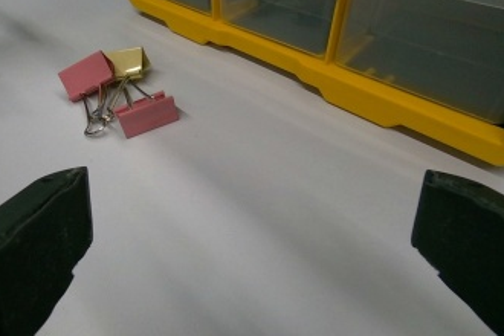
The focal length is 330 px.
Suppose the image is cut down the middle and the two halves trade places. Would the pink clip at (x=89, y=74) then sit in the left-hand half?

No

Say the pink clip is blown leftward. Does it drift toward the middle or the edge of the image?

The edge

For the part of the yellow organizer at (x=362, y=29) to be kept by the crop, which half of the frame should be trimmed off, right or left?

Left

Which side edge, left or right, could the yellow organizer at (x=362, y=29) reach with the shorter sideways trip?

Right

